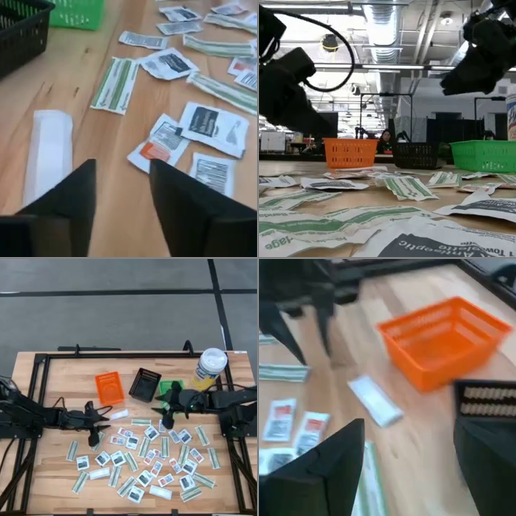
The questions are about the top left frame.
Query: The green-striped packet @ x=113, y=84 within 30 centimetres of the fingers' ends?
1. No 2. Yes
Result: 2
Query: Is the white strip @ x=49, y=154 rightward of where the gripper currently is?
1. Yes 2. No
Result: 2
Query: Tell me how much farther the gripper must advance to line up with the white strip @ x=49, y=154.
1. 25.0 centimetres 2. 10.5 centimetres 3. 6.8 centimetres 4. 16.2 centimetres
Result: 3
